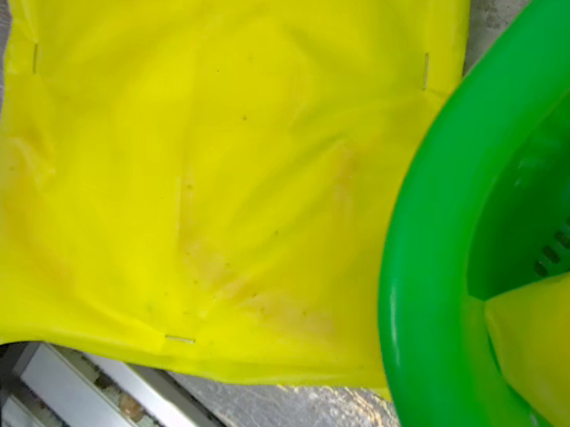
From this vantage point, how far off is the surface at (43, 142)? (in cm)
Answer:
21.7
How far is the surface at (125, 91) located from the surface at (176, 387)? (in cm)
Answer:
11.9
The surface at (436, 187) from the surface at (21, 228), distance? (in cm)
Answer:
16.8
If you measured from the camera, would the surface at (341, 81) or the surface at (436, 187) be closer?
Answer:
surface at (436, 187)
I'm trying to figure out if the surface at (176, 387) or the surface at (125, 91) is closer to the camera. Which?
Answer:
surface at (125, 91)
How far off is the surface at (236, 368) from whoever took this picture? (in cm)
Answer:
19.3
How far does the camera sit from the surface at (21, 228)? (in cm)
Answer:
21.6
